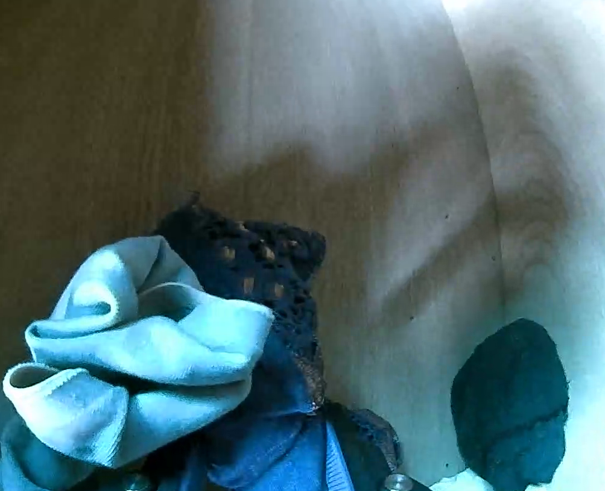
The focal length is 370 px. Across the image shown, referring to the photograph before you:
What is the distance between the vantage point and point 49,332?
0.056m

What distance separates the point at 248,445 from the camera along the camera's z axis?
0.077 m

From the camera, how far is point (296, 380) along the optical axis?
84 mm

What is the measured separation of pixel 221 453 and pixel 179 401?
2.7 cm

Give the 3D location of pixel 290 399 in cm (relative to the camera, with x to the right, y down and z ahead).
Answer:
(-0.3, 3.6, 8.2)

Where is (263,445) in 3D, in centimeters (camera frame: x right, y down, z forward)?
(-0.9, 4.6, 7.7)

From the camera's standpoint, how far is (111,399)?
0.052 m

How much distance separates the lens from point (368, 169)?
0.187 m

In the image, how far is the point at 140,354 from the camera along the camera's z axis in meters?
0.056

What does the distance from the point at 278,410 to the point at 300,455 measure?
0.042 feet

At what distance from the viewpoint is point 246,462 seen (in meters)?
0.075

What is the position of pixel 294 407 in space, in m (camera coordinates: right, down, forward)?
(-0.001, 0.038, 0.082)

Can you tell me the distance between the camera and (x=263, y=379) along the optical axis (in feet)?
0.271

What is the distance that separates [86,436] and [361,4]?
10.38 inches

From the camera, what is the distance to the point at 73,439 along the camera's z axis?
0.047m
